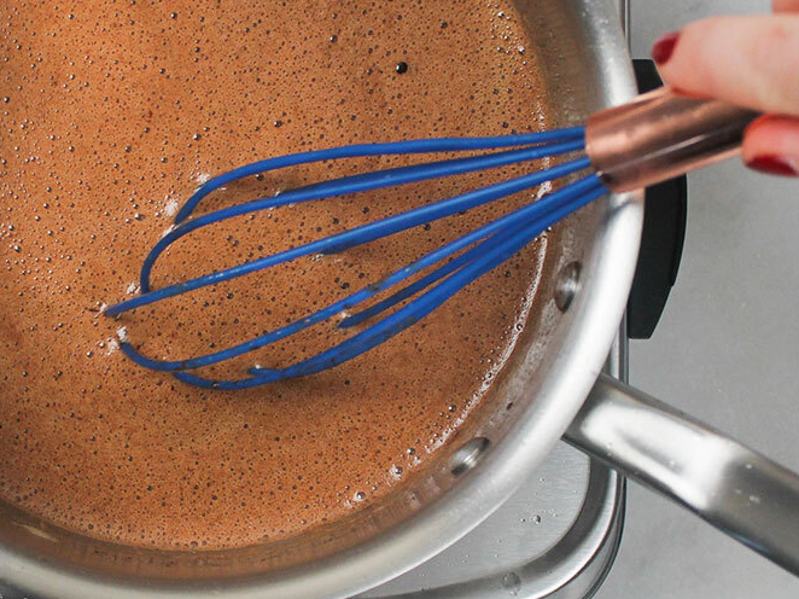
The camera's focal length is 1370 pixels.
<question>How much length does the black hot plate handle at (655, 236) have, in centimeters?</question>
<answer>7.6</answer>
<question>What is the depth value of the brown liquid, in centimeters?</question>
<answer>36.4</answer>
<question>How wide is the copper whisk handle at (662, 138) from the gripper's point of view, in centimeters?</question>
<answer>1.8</answer>
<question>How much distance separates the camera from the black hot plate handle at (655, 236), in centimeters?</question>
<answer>37.9</answer>
